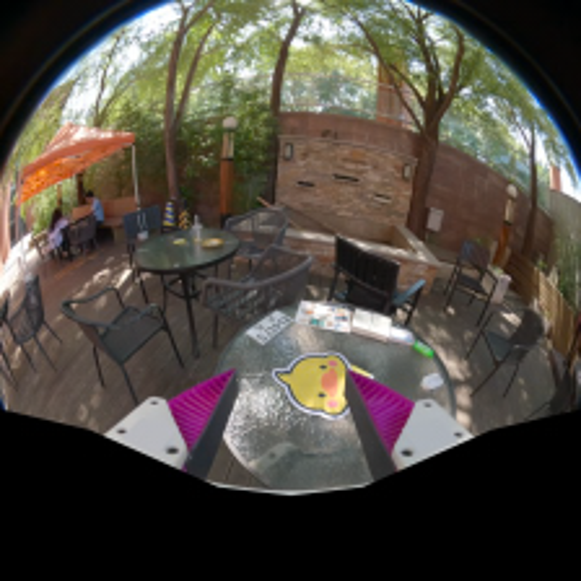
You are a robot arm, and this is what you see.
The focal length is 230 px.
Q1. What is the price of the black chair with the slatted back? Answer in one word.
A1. Unknown

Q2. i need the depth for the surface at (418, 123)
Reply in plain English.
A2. The camera is 9.0 feet from the surface at (418, 123).

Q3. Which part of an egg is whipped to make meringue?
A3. The egg white

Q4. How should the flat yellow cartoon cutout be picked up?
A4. Slide a finger under one edge and grip it gently so it doesn't bend.

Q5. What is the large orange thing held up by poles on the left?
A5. It is a canopy that gives shade.

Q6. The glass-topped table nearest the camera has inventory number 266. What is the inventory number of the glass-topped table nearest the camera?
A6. 266

